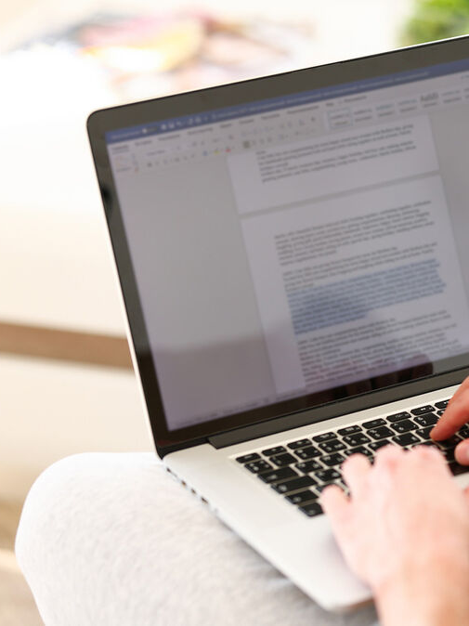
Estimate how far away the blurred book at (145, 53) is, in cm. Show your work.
Edge pixels: (15, 47), (313, 34)
True size: about 30.5 cm
Apparent size = sqrt((313 - 15)^2 + (47 - 34)^2) = 298 px
Focal length: about 2910 px
Distance = focal length * true size / apparent size = 2910 * 30.5 / 298 = 297.8 cm
